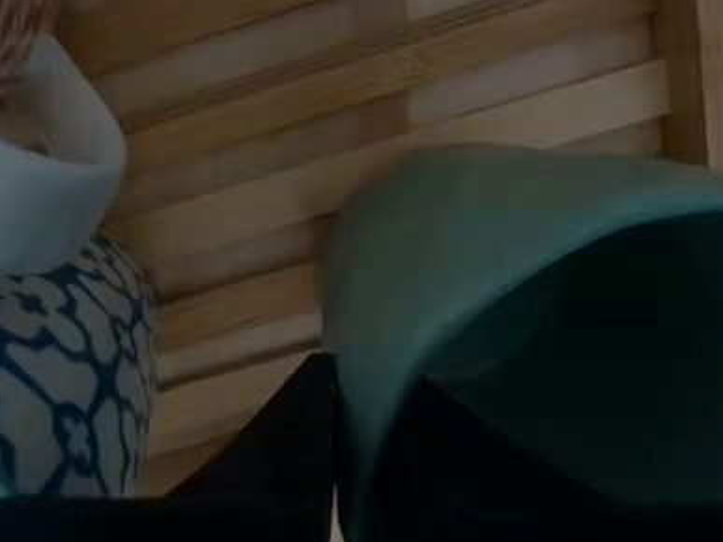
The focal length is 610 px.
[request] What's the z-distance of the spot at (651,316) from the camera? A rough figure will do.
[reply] 15 centimeters
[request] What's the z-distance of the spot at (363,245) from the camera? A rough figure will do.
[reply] 13 centimeters
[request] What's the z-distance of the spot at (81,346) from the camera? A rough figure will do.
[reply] 10 centimeters
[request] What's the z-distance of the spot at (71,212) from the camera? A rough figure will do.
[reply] 8 centimeters
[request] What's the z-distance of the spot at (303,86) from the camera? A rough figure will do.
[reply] 16 centimeters
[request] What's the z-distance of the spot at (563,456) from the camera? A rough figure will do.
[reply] 15 centimeters
